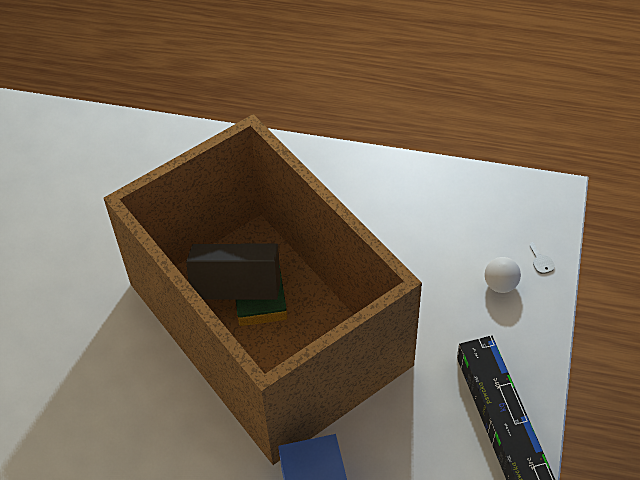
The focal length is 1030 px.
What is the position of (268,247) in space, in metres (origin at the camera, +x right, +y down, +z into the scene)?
(-0.059, 0.009, 1.186)

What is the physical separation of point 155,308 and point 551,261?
482 millimetres

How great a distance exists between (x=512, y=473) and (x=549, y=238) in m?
0.338

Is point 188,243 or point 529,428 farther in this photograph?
point 188,243

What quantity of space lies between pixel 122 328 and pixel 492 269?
444 mm

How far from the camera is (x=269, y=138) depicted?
1.166 meters

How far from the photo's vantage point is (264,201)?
1275 mm

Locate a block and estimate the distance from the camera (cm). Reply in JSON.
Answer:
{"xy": [234, 271], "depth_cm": 116.9}

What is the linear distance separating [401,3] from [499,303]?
1.396 meters

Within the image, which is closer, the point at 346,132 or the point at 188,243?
the point at 188,243

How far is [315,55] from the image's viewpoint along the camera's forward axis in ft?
7.768

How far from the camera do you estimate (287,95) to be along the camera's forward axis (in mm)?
2294

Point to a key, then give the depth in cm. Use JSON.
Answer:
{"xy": [541, 261], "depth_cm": 125.8}

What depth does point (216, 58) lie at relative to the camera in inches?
93.33

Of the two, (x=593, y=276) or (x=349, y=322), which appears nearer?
(x=349, y=322)

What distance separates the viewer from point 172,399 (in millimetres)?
1163

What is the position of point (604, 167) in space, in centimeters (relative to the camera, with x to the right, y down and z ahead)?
(59.5, -15.2, 214.6)

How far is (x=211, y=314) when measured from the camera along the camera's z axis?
102.8 centimetres

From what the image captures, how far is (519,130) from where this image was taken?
221.3cm
